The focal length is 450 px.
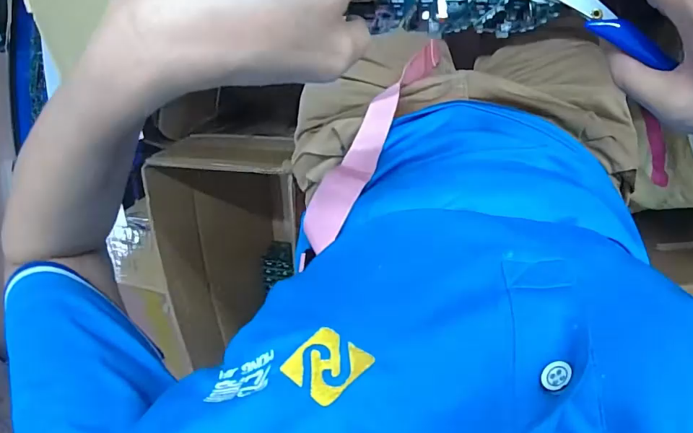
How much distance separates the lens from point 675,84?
13.8 centimetres

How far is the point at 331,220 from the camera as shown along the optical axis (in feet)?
1.090

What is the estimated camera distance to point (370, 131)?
0.373 metres

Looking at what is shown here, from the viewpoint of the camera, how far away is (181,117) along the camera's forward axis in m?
0.837

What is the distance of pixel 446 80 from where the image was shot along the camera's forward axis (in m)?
0.404

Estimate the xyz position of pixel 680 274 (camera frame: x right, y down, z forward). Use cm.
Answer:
(62.5, 12.5, 66.5)

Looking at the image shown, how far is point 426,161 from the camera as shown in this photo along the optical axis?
0.327 meters

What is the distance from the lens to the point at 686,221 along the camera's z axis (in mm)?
736

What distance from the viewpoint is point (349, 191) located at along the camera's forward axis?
0.338 metres

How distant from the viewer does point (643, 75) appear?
0.503 ft
